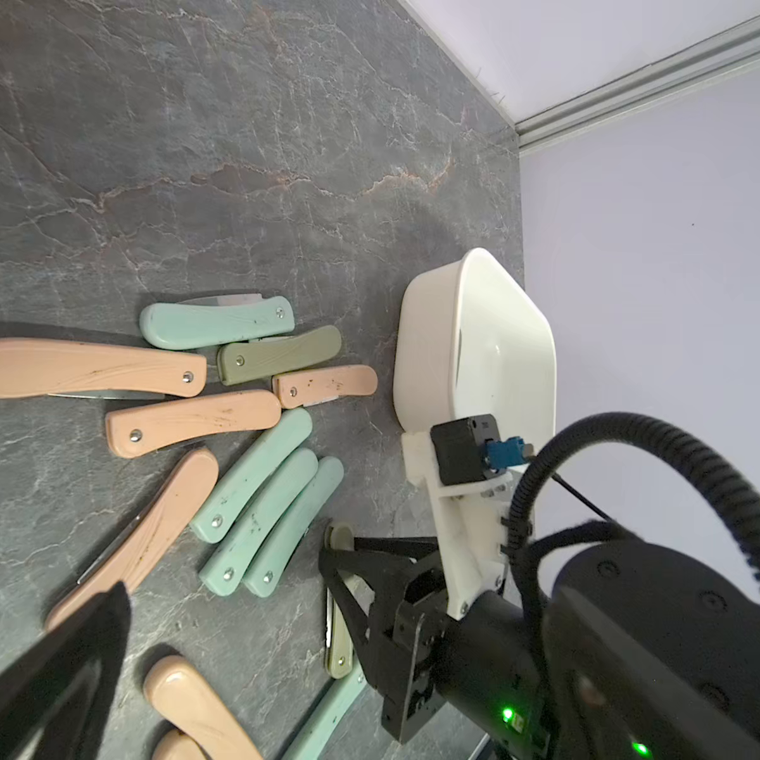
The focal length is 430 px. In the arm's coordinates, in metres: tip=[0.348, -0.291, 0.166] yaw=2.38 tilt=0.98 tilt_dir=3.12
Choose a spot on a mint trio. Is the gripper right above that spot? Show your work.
Mint trio: at (259, 520)
Going straight down, the gripper lands at: (84, 524)
Gap right in the picture ≈ 0.091 m
Gap up in the picture ≈ -0.010 m
Picture right, in the arm's axes = (cos(yaw), sin(yaw)) = (cos(2.38), sin(2.38)) = (-0.724, 0.690)
Picture up, in the arm's axes = (-sin(yaw), cos(yaw)) = (-0.690, -0.724)
Move = gap right × picture right + gap up × picture up = 0.091 × (-0.724, 0.690) + (-0.010) × (-0.690, -0.724) = (-0.059, 0.070) m
Goal = tip + move = (0.348, -0.291) + (-0.059, 0.070) = (0.289, -0.221) m
Length of the move = √((-0.059)² + 0.070²) = 0.092 m
Lined up (within 0.02 m)? 0.092 ≥ 0.02, so no
